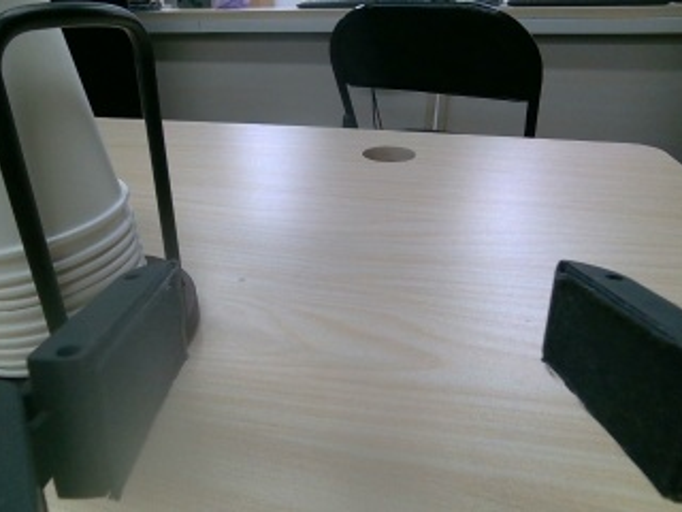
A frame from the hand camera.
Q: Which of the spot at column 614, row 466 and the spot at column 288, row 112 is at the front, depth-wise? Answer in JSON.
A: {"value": "spot at column 614, row 466"}
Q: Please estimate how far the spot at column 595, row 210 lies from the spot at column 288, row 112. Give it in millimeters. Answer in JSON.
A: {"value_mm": 1432}
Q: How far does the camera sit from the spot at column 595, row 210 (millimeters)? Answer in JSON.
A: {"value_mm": 328}
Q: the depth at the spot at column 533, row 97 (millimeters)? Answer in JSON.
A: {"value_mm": 882}
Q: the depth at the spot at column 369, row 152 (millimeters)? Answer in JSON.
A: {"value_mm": 443}
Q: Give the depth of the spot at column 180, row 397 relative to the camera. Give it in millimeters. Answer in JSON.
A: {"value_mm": 175}
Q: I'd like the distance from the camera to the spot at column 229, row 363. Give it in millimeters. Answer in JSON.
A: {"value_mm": 193}
